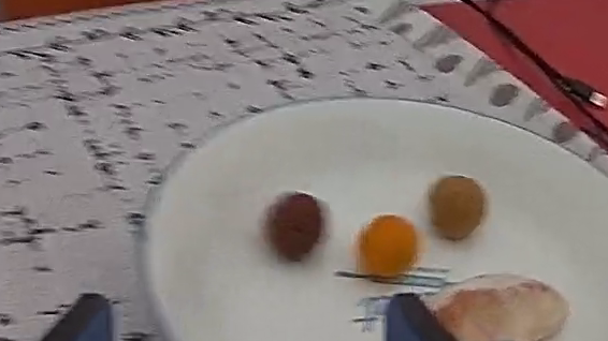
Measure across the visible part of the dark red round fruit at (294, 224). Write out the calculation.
Actual span ≈ 2.8 cm
Endpoints: (294, 192), (294, 263)
Span in pixels = 263 - 192 = 71 px
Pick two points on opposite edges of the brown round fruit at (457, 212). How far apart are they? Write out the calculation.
Actual span ≈ 2.8 cm
Endpoints: (457, 175), (457, 241)
Span in pixels = 241 - 175 = 66 px
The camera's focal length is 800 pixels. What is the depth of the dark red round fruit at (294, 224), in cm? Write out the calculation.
Distance from the camera = focal length × actual span / span in pixels = 800 × 2.8 / 71 = 31.5 cm
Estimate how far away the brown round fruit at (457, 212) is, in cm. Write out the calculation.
Distance from the camera = focal length × actual span / span in pixels = 800 × 2.8 / 66 = 33.9 cm
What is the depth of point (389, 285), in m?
0.307
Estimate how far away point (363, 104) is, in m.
0.359
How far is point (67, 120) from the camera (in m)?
0.389
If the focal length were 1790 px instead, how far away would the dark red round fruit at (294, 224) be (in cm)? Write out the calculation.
Distance from the camera = focal length × actual span / span in pixels = 1790 × 2.8 / 71 = 70.6 cm
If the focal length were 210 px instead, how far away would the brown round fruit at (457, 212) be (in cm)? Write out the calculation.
Distance from the camera = focal length × actual span / span in pixels = 210 × 2.8 / 66 = 8.9 cm
